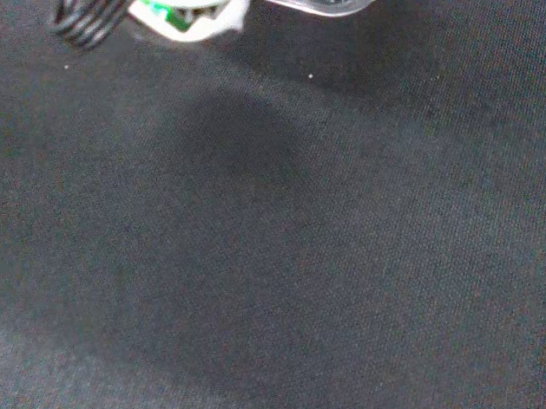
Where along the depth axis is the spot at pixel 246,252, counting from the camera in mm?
121 millimeters.

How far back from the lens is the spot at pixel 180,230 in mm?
124 millimeters.

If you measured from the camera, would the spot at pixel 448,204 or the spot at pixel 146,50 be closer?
The spot at pixel 448,204.

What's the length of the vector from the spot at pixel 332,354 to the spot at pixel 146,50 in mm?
93 millimeters.

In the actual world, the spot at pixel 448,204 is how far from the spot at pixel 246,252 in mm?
48 millimeters.

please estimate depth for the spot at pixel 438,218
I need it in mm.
123 millimeters.

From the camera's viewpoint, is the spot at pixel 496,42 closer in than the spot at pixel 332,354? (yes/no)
No.

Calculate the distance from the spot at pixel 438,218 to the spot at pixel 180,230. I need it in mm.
60 millimeters.

